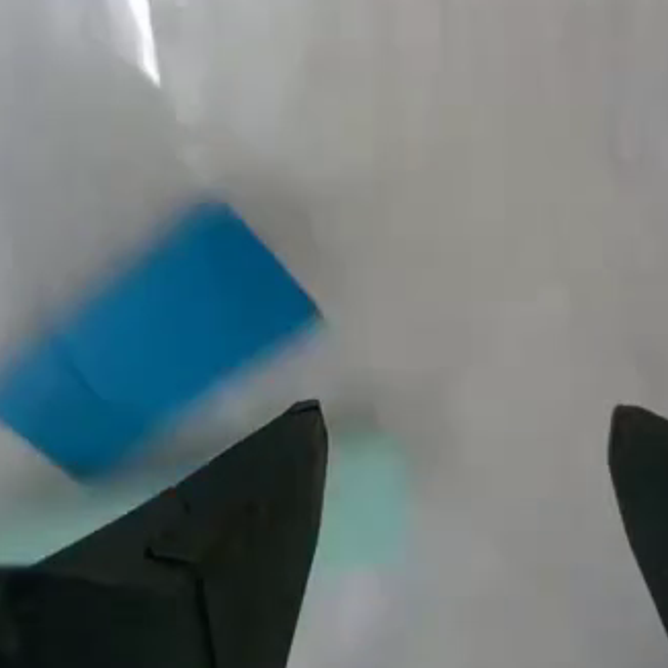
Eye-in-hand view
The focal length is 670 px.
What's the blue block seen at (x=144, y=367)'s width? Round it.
3 centimetres
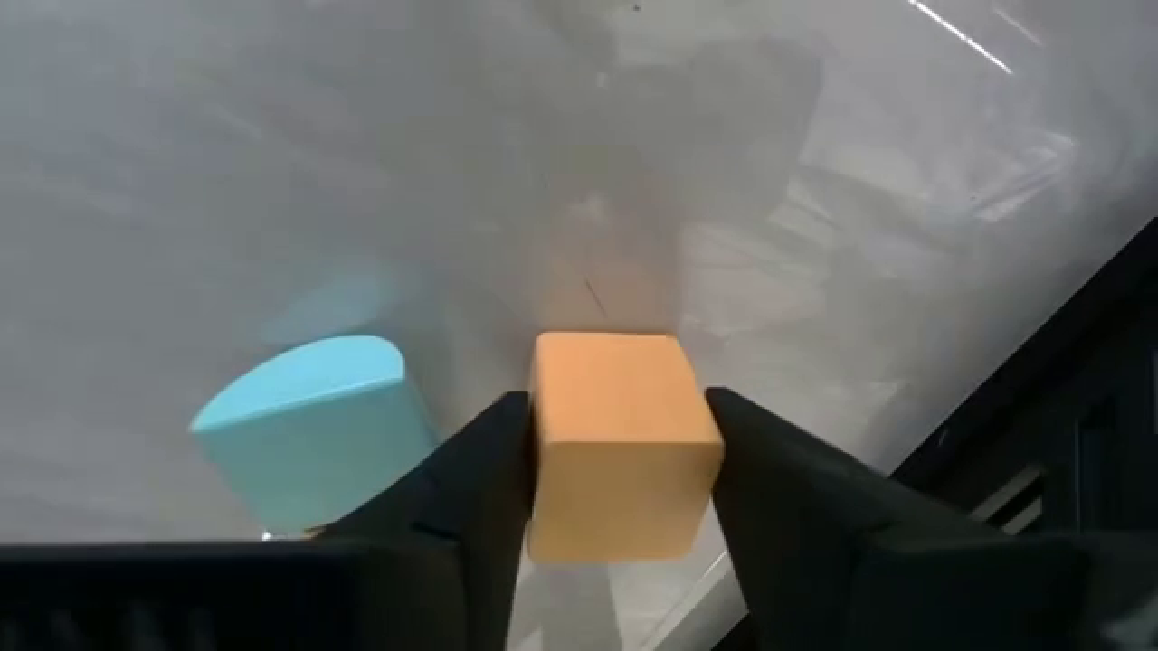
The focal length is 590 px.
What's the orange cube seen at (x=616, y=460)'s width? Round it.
3 centimetres
